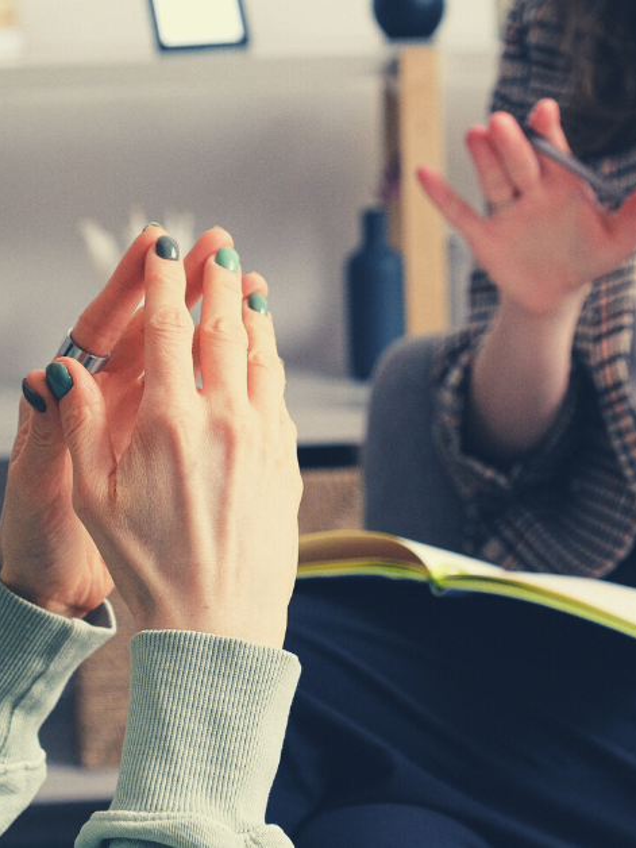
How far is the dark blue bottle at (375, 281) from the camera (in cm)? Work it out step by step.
Endpoints: (370, 206), (370, 376)
True size ≈ 24.4 cm
Apparent size = 376 − 206 = 170 px
Focal length ≈ 1180 px
Depth = focal length × true size ÷ apparent size = 1180 × 24.4 ÷ 170 = 169.4 cm
